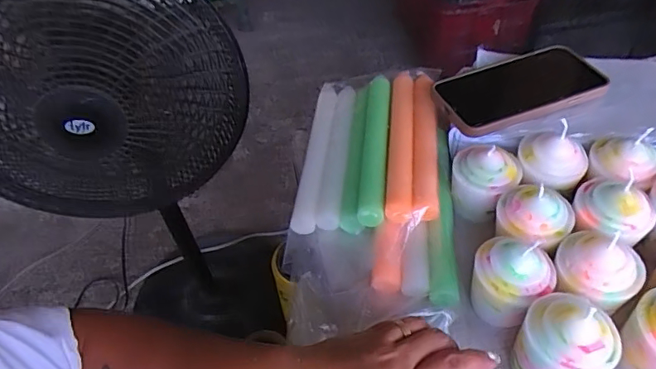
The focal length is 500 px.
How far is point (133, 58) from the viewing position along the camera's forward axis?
620 mm

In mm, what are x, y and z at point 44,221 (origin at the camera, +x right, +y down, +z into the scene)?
(-838, 109, 1478)

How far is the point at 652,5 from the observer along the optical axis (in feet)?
4.249

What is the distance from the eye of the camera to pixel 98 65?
62.1cm

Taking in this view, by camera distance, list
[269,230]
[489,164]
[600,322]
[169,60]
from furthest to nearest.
[269,230], [169,60], [489,164], [600,322]

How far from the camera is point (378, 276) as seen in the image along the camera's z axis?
0.407m

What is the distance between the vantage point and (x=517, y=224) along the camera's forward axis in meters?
0.386

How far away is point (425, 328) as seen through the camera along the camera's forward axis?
33.9 centimetres

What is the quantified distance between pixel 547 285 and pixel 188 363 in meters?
0.256

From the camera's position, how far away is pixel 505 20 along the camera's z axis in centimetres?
165.6

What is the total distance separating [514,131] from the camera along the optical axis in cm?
46.4

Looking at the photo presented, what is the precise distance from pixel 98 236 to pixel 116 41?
976 millimetres

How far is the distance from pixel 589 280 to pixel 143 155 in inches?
23.00

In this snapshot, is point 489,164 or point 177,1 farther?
point 177,1

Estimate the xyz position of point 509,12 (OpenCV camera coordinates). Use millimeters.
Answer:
(590, -558, 1624)

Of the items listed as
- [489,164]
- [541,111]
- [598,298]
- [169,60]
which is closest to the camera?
[598,298]

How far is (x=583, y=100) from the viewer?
1.588 ft

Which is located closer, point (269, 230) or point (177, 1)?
point (177, 1)

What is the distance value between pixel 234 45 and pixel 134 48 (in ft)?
0.445

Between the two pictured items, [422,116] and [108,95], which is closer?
[422,116]

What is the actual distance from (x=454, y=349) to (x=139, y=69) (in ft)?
1.665

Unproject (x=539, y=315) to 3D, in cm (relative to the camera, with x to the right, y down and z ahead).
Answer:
(14.0, 8.7, 33.0)

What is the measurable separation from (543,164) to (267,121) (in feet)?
4.441
